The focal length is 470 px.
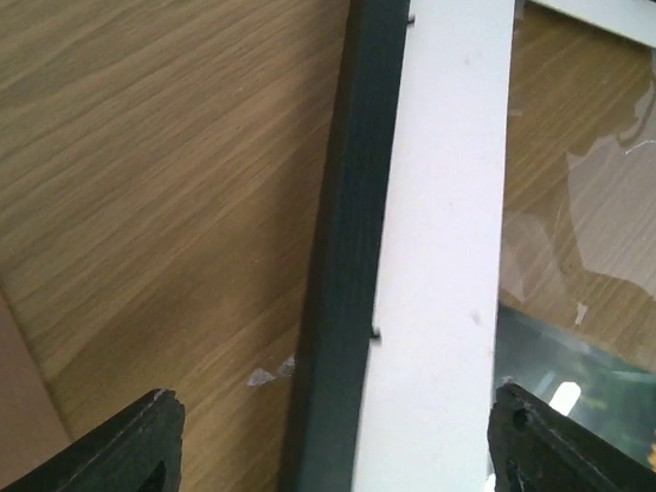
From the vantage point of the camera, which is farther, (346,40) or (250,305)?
(346,40)

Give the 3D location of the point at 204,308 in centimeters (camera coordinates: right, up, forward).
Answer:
(-4.3, -2.1, 16.0)

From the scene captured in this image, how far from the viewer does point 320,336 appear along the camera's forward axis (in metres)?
0.15

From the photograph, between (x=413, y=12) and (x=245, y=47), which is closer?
(x=245, y=47)

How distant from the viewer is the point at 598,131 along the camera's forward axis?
0.23 m

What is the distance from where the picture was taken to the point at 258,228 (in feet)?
0.56

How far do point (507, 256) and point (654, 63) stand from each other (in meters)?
0.15

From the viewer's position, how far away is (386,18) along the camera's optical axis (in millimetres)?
183

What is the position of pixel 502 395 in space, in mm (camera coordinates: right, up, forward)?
(33, -29, 88)

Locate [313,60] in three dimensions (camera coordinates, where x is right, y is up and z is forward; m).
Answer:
(-0.006, 0.076, 0.191)

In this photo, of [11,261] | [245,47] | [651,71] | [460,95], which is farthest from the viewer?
[651,71]

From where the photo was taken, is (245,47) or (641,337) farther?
(641,337)

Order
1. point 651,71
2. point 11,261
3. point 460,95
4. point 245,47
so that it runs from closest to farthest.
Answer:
point 11,261, point 245,47, point 460,95, point 651,71

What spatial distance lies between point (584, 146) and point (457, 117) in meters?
0.07

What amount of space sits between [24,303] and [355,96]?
13.2 centimetres

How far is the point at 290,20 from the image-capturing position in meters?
0.19

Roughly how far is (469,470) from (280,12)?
197 millimetres

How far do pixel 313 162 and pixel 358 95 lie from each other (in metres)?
0.03

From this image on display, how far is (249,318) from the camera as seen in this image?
16.4 centimetres

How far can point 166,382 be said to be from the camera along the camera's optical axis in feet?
0.50

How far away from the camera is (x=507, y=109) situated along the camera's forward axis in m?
0.21

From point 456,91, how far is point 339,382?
0.14 m

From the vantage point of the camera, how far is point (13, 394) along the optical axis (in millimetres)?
140
